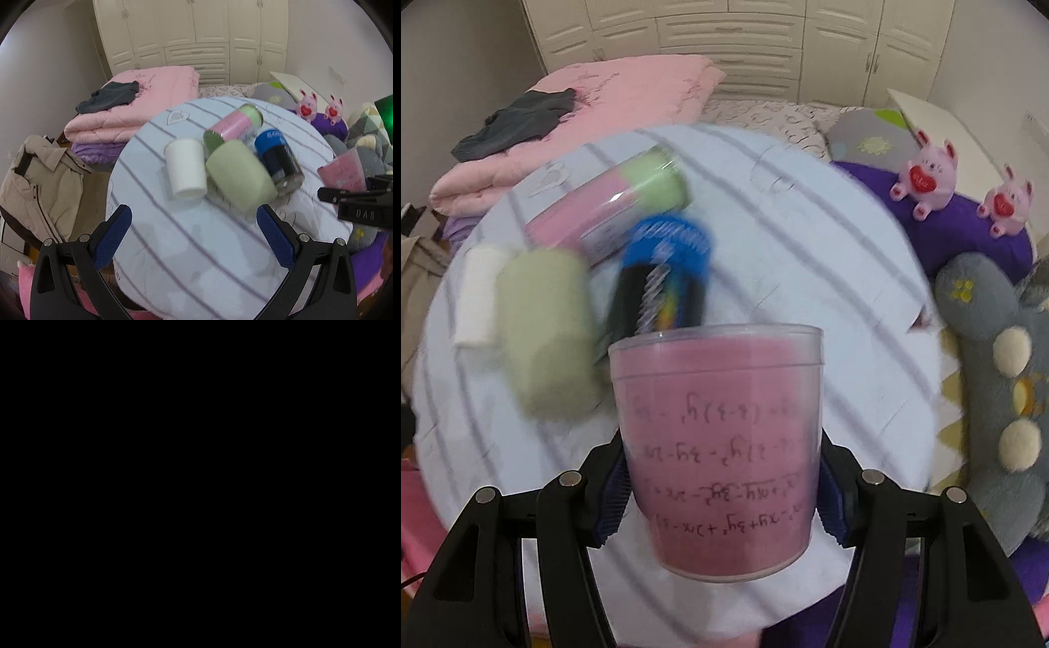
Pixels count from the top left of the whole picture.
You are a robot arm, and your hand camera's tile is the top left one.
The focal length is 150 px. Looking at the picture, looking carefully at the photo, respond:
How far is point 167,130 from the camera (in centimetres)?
35.8

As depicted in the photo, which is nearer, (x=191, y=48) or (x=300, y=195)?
(x=300, y=195)

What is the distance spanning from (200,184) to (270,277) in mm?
176

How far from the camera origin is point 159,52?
1445mm

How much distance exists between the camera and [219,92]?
4.376ft

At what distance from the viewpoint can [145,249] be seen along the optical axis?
19.1 centimetres

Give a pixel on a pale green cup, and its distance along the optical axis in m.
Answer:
(242,175), 0.193 m

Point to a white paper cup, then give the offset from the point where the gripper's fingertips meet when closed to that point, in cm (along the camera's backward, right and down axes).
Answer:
[186, 170], offset (-8.6, -0.8, -2.3)

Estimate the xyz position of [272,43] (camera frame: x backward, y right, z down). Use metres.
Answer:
(-1.224, 0.971, -1.441)

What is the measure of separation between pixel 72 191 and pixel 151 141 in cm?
55.9

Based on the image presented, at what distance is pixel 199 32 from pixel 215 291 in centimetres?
196.5

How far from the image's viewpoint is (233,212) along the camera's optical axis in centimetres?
21.9

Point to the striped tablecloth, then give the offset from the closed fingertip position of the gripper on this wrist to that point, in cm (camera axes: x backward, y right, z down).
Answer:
(172, 246), offset (-6.2, -2.9, 8.6)

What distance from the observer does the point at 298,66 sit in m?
1.156

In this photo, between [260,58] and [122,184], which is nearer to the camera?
[122,184]

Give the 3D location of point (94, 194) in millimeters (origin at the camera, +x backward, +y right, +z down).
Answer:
(-596, -469, 155)

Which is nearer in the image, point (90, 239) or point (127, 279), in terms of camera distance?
point (90, 239)

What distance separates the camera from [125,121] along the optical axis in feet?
2.469

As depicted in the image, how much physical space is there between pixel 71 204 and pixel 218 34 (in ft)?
6.535

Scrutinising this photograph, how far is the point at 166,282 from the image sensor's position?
0.157 m
